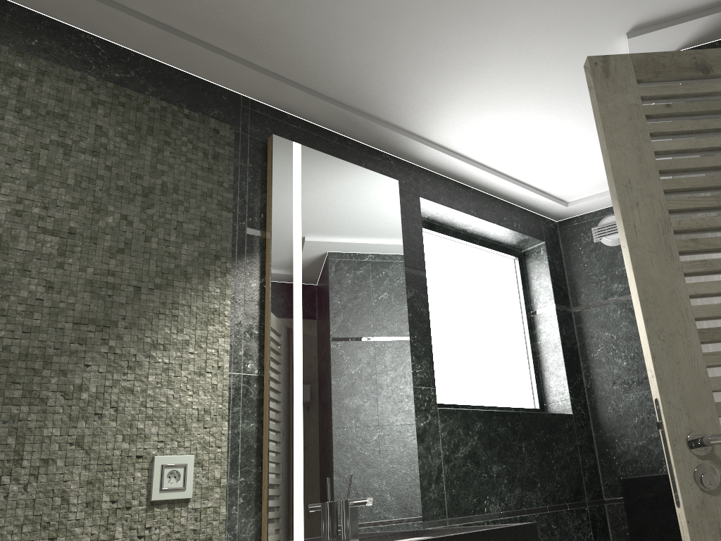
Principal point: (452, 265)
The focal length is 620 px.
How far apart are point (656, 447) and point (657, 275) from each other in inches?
79.8

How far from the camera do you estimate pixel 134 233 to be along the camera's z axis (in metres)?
2.05

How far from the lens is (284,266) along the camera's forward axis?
2.38 m

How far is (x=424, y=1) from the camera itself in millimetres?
2220

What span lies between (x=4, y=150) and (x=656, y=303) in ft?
6.46

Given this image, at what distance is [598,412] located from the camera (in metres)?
3.60

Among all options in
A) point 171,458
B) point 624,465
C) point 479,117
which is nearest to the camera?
point 171,458

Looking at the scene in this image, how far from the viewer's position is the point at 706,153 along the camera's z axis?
189 cm

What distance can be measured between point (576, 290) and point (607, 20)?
185 centimetres

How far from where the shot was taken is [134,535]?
1774 mm

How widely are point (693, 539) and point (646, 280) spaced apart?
0.66m

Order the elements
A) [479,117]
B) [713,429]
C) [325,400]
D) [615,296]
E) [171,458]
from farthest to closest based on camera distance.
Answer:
[615,296] > [479,117] > [325,400] > [171,458] > [713,429]

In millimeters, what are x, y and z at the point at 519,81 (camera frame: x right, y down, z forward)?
(293, -809, 2698)

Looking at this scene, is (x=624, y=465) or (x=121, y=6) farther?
(x=624, y=465)

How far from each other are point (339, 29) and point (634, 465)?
8.88 feet

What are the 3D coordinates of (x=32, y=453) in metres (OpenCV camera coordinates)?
(-1.14, 0.51, 1.67)

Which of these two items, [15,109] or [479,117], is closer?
[15,109]

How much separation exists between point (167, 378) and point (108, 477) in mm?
331

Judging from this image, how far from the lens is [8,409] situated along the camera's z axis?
5.44 ft

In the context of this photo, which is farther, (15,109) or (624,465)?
(624,465)

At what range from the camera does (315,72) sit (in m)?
2.52

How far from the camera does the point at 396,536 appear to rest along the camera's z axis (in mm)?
2348

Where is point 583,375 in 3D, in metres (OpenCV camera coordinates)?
(0.78, 0.66, 3.70)
